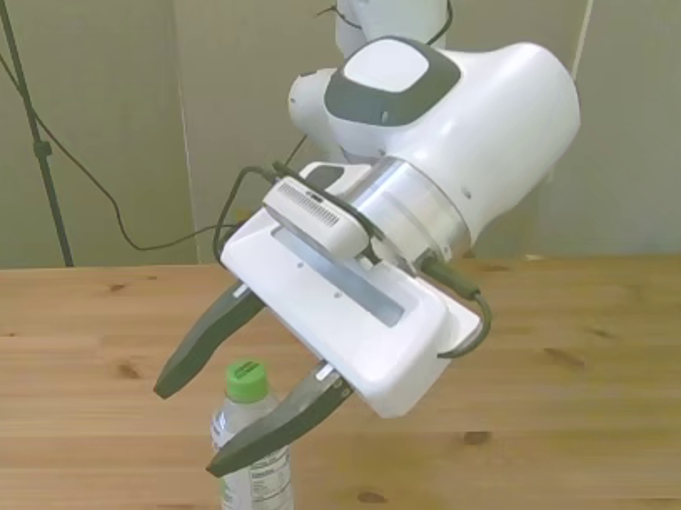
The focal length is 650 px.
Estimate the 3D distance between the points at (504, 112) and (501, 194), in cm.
5.1
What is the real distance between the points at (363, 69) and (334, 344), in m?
0.210
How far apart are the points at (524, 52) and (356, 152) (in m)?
0.130
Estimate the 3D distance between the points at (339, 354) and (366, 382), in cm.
2.8
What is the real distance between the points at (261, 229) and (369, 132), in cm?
10.4
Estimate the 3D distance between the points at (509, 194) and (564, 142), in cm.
5.3
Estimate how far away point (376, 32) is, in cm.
63.0
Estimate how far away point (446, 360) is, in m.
0.381
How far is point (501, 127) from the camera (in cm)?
40.6
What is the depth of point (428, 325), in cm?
36.5
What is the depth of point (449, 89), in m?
0.434
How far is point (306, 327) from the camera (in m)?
0.408
